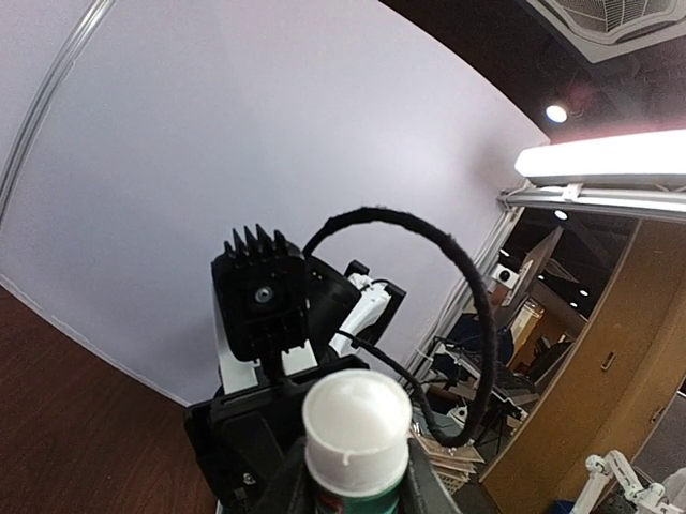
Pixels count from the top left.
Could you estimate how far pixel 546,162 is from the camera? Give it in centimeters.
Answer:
56.9
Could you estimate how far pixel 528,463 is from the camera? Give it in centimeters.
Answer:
227.3
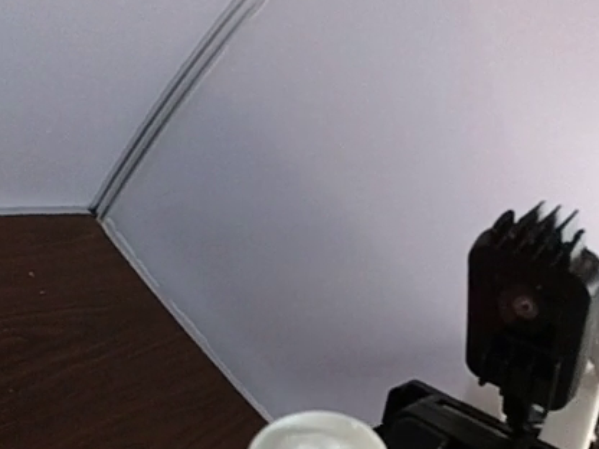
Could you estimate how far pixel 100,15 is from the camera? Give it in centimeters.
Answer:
60.8
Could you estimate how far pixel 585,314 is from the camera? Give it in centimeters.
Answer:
10.5
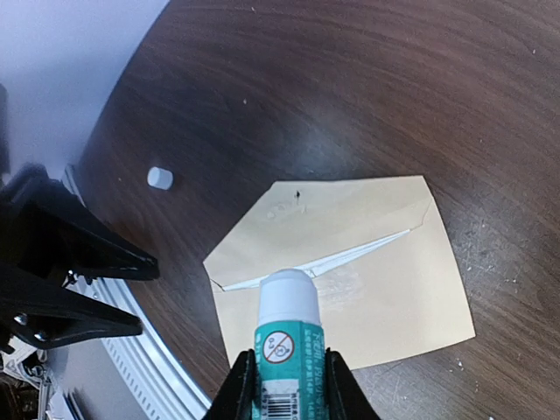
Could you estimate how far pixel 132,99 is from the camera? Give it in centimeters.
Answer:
44.2
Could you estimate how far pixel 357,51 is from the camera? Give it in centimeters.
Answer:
25.4
